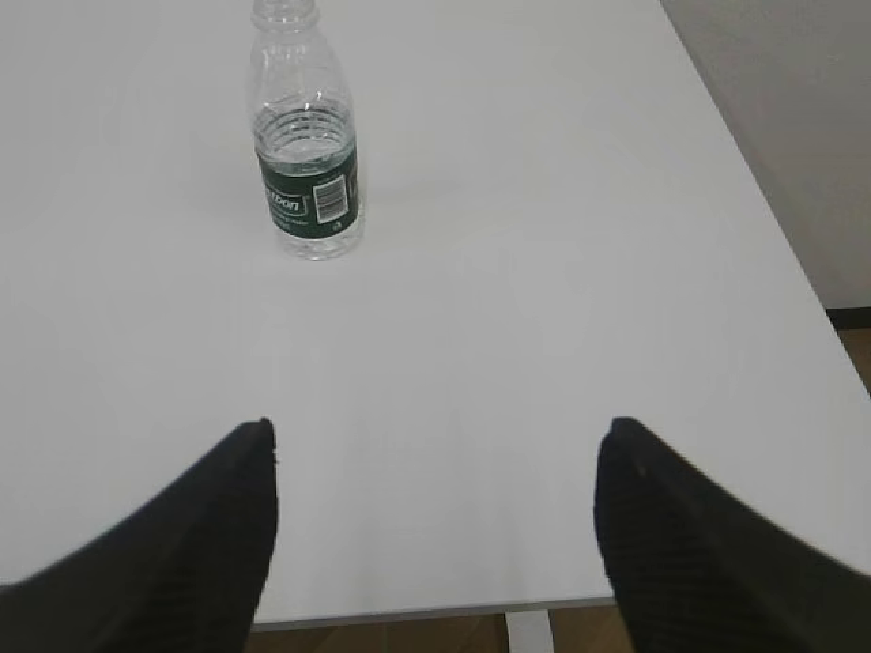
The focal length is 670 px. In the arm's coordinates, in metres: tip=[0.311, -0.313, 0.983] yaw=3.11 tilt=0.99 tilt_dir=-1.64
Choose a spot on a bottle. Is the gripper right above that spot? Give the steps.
Bottle: pixel (308, 143)
Going straight down, the gripper lands at: (395, 621)
Offset right in the picture ≈ -0.056 m
Offset up in the picture ≈ 0.237 m
Picture right, in the arm's axes = (cos(yaw), sin(yaw)) = (cos(3.11), sin(3.11)) = (-1.000, 0.032)
Picture up, in the arm's axes = (-sin(yaw), cos(yaw)) = (-0.032, -1.000)
Move = offset right · picture right + offset up · picture up = -0.056 · (-1.000, 0.032) + 0.237 · (-0.032, -1.000) = (0.048, -0.239) m
New position = tip + move = (0.311, -0.313) + (0.048, -0.239) = (0.359, -0.552) m
Distance to move = √(0.048² + (-0.239)²) = 0.244 m
Lined up (within 0.02 m)? 0.244 ≥ 0.02, so no
